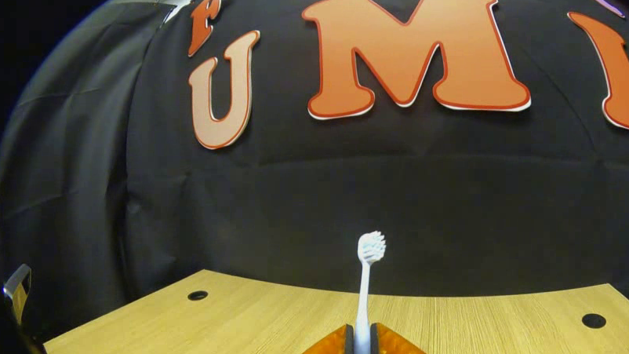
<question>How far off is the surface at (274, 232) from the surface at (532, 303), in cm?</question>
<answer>About 55.2cm.</answer>
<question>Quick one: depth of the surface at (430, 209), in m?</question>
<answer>It's 0.365m away.</answer>
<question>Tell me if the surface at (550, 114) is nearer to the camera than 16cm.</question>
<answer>No.</answer>
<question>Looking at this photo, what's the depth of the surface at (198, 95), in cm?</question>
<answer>I'd estimate 59.2cm.</answer>
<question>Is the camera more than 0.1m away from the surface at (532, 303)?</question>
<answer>Yes.</answer>
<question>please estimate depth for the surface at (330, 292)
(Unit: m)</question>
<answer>Looks like 0.472m.</answer>
